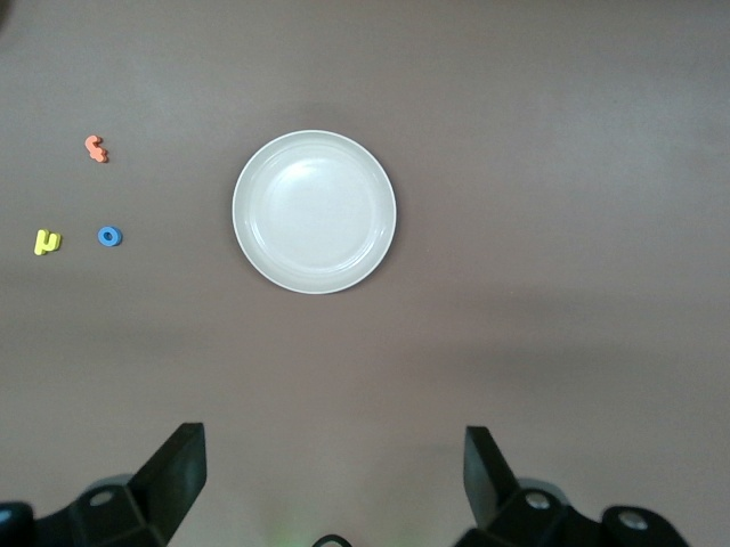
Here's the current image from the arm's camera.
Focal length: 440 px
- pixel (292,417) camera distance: 62 centimeters
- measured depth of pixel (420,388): 61 centimeters
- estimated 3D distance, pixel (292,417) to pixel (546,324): 37 centimeters
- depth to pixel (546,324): 59 centimeters
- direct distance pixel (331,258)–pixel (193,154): 21 centimeters
